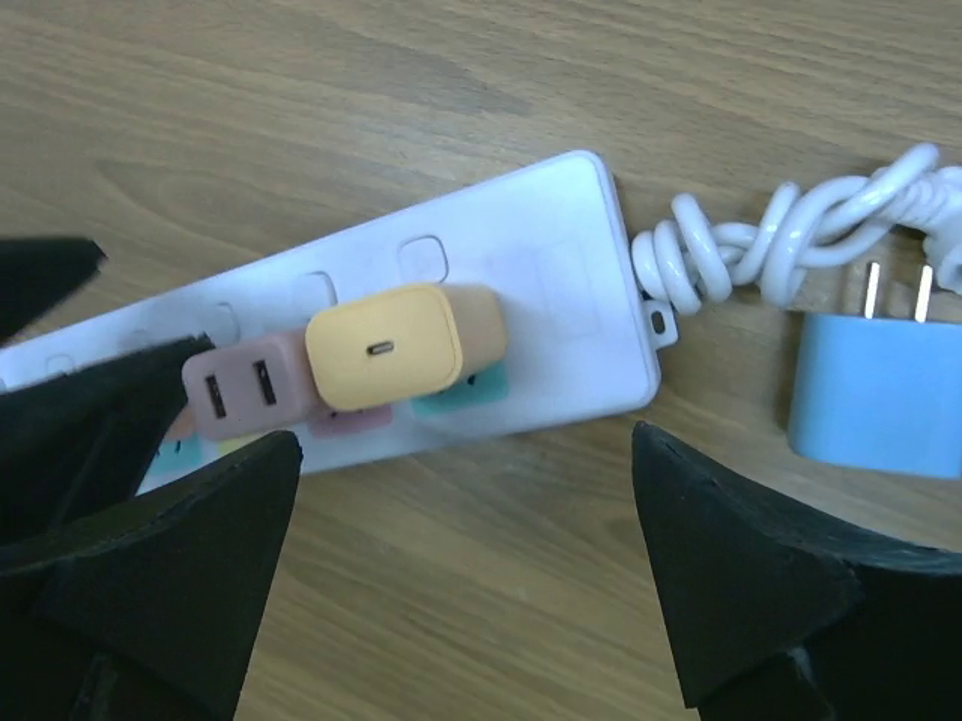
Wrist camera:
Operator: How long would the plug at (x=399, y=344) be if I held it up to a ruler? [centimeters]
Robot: about 5.9 cm
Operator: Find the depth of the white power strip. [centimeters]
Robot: about 18.6 cm
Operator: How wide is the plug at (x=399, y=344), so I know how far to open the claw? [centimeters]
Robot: about 2.8 cm
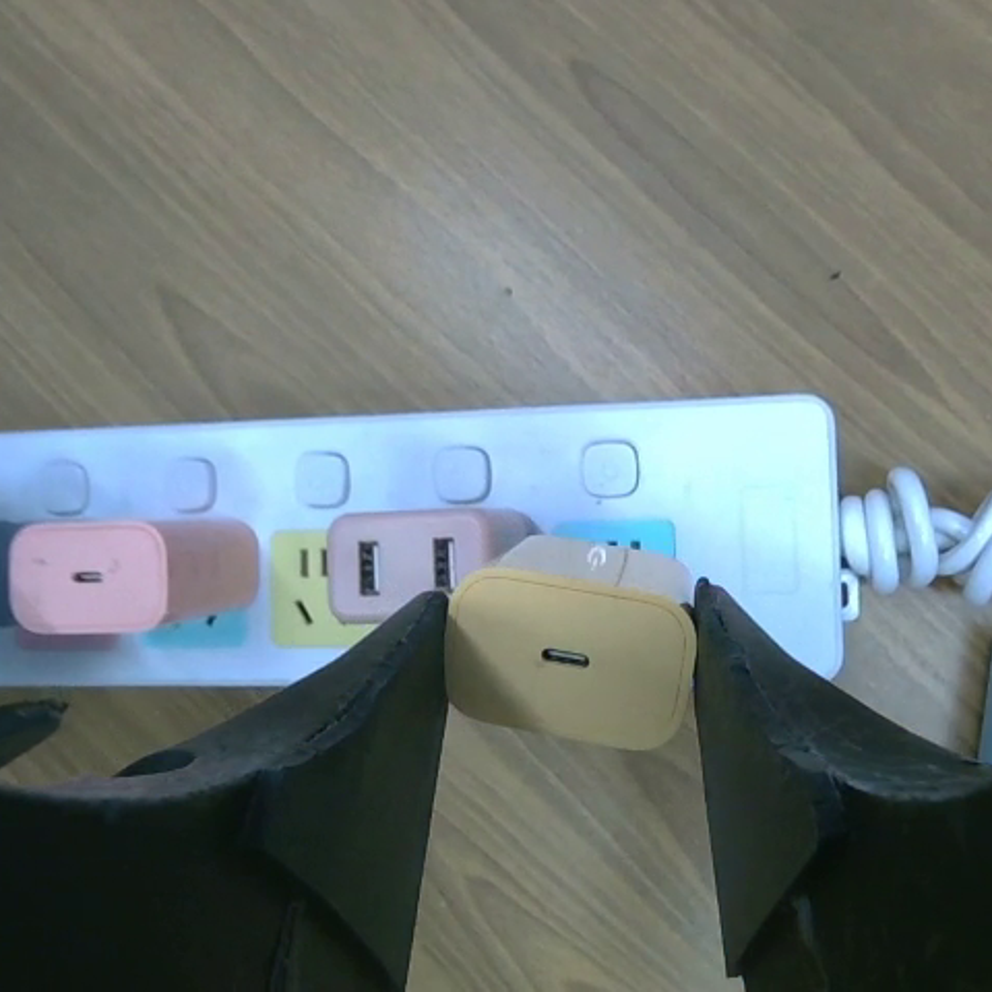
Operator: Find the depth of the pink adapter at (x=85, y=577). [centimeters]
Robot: about 19.9 cm
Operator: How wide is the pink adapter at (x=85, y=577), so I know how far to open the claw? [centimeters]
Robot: about 2.7 cm
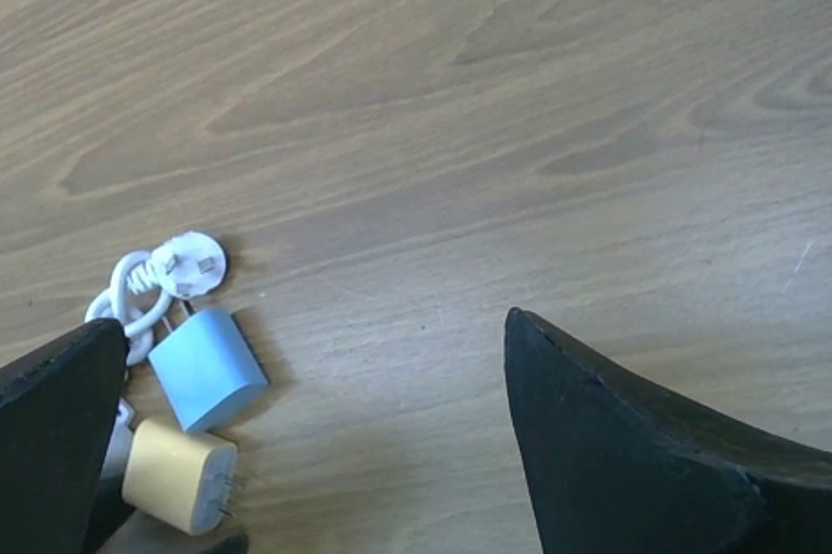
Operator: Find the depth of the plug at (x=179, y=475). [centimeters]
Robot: about 32.0 cm
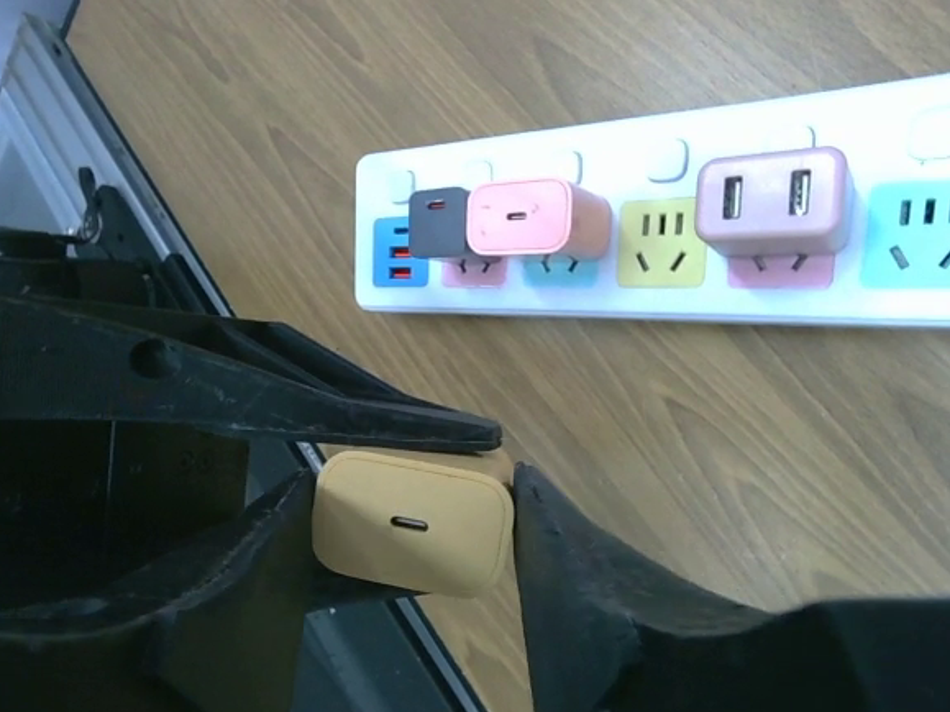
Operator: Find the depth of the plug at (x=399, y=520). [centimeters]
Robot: about 13.9 cm
